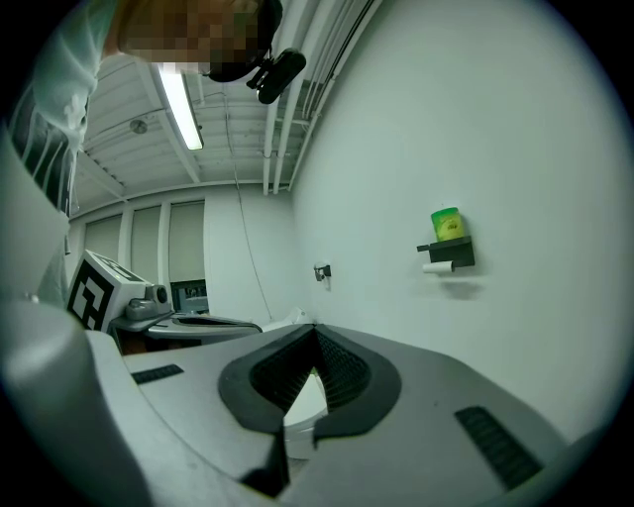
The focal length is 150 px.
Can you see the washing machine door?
No
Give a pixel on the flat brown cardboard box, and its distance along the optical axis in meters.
I can't tell, because I don't see any flat brown cardboard box.
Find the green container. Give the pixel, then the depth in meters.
446,225, 0.37 metres
